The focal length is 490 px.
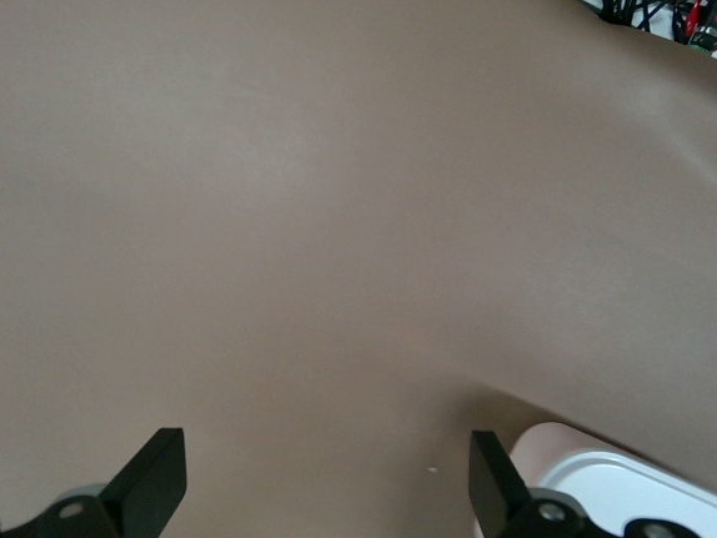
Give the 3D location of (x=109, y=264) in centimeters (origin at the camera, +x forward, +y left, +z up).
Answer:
(60.6, 31.4, 0.6)

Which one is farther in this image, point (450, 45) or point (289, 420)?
point (289, 420)

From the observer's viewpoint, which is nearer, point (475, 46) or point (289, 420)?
point (475, 46)

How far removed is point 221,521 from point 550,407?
0.45 metres

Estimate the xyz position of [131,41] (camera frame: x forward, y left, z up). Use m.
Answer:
(0.583, 0.274, 0.275)

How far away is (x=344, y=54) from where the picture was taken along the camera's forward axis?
0.58 meters

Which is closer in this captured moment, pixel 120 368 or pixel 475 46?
pixel 475 46

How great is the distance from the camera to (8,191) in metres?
0.60

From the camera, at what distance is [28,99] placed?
59.0 cm

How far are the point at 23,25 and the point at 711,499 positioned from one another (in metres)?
0.91

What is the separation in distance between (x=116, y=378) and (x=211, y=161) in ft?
1.00

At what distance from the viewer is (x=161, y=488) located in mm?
134

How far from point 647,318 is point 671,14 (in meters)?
0.36

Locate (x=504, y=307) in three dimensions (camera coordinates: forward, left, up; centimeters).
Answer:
(60.2, -18.1, -4.8)

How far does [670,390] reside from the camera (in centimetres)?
60.6

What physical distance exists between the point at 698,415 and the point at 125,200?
0.77 metres

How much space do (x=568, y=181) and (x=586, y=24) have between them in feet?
0.61

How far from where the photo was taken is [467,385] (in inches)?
24.02

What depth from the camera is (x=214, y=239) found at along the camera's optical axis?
60.1 centimetres

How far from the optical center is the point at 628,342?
0.60 meters

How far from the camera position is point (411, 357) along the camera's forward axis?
60.9 cm
